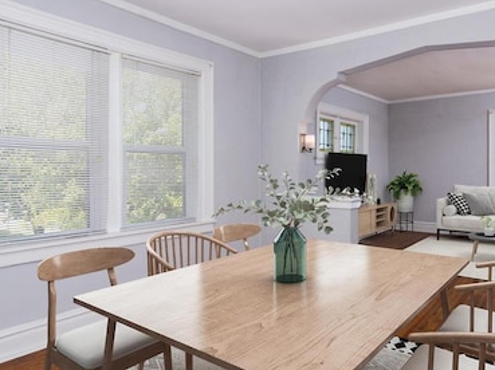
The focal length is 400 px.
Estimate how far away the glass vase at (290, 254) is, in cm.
174.9
